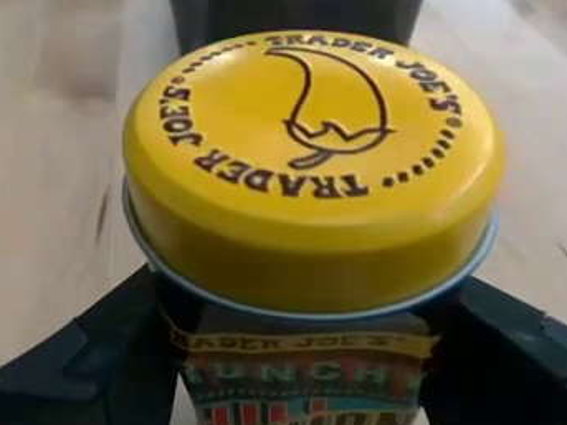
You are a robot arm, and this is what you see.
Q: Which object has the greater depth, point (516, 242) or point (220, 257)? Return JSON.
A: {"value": "point (516, 242)"}
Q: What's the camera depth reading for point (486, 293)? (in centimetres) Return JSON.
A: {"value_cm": 8.8}
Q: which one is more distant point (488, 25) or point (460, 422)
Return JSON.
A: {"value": "point (488, 25)"}
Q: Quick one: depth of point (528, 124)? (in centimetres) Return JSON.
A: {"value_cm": 25.0}
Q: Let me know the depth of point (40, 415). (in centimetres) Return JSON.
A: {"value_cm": 4.4}
